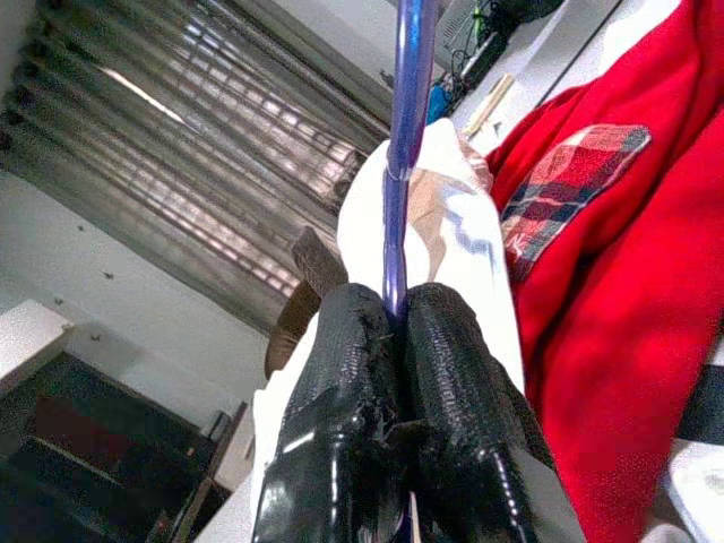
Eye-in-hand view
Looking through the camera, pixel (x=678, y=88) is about 20.9 cm away.
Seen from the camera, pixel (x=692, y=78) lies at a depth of 20.7 cm.
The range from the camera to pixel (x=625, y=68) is 24.8 cm.
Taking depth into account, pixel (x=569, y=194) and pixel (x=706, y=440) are 11.6 cm apart.
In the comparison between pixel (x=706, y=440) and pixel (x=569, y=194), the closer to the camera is pixel (x=706, y=440).
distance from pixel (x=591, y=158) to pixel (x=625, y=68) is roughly 6.9 cm
